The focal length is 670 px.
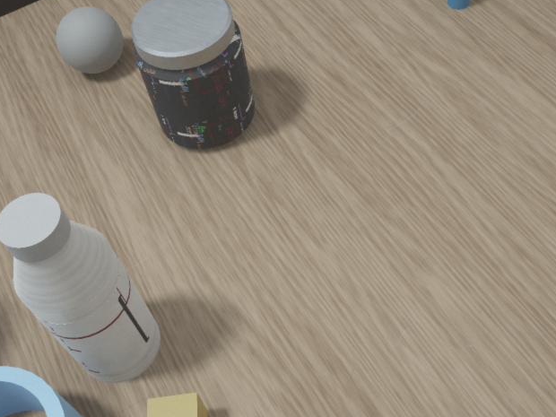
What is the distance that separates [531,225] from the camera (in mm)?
432

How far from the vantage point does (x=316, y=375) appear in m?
0.391

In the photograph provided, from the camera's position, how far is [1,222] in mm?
305

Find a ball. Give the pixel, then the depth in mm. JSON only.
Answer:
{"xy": [90, 39], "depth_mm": 522}

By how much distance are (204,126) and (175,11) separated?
0.080 meters

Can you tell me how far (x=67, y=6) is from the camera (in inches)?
24.37

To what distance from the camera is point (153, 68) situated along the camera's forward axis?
1.448 ft

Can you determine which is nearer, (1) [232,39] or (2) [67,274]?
(2) [67,274]

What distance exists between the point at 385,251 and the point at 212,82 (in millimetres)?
158

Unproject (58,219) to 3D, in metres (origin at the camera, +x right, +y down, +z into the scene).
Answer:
(-0.099, 0.005, 0.303)

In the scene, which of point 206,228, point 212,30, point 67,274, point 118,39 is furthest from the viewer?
point 118,39

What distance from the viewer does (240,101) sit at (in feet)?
1.564

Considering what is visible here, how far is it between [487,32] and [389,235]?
8.19 inches

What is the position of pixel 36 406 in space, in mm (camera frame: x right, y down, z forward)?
(-141, 115, 391)

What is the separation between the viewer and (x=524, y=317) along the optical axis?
1.303 ft

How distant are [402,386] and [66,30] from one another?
36.3cm

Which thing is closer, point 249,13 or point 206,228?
point 206,228

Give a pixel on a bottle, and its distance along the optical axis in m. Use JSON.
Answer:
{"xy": [78, 289], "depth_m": 0.322}

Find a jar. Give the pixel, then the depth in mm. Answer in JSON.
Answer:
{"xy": [194, 68], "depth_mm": 435}

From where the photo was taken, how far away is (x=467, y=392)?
14.80 inches
